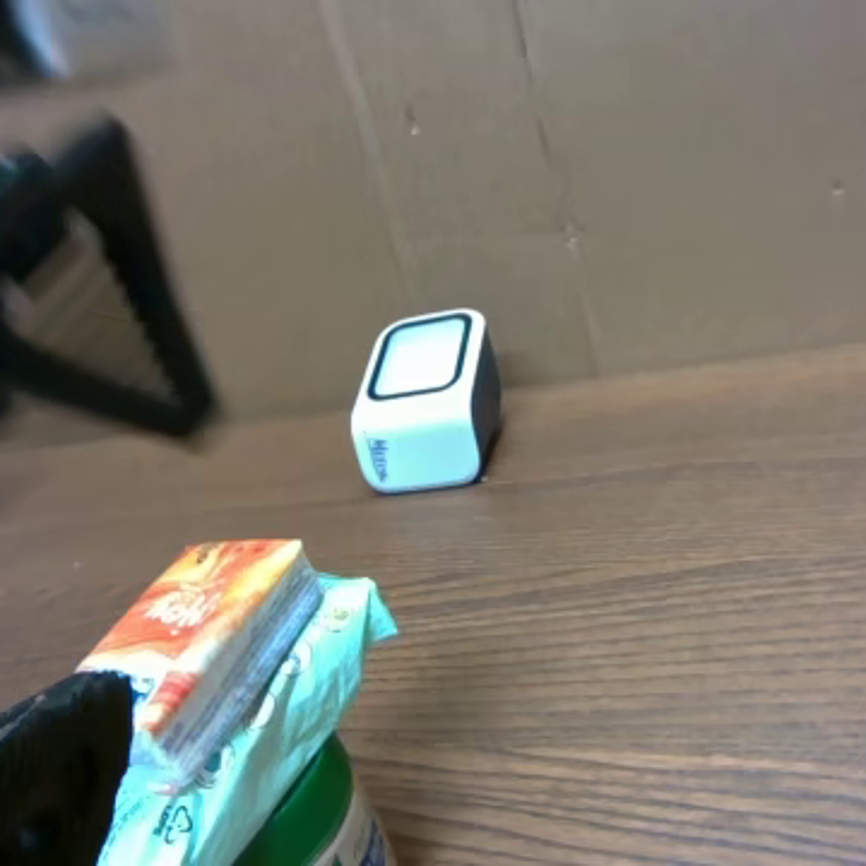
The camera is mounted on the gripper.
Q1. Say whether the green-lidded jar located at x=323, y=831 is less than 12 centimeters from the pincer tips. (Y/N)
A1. N

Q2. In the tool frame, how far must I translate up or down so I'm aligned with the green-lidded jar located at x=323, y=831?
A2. 13.5 centimeters down

